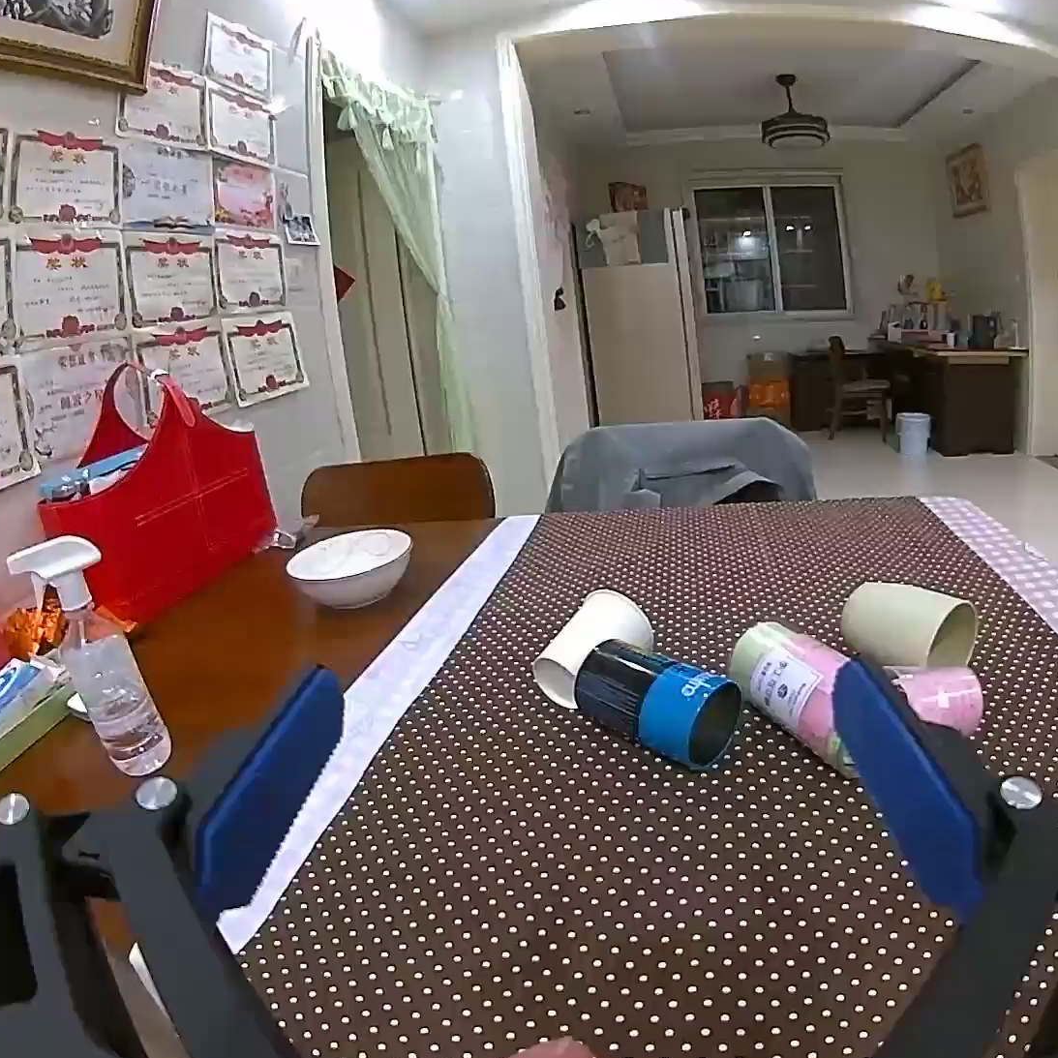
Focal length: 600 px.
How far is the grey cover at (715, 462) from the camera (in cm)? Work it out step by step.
True span ≈ 49.2 cm
Opposite edges: (557, 471), (809, 457)
Span in pixels = √((809 − 557)² + (471 − 457)²) = 252 px
Distance = focal length × true span ÷ span in pixels = 600 × 49.2 ÷ 252 = 117.1 cm
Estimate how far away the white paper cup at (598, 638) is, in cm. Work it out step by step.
True span ≈ 10.5 cm
Opposite edges: (537, 684), (639, 609)
Span in pixels = √((639 − 537)² + (684 − 609)²) = 127 px
Distance = focal length × true span ÷ span in pixels = 600 × 10.5 ÷ 127 = 49.6 cm
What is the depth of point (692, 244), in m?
4.729
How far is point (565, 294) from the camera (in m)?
3.241
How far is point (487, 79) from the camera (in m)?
2.156
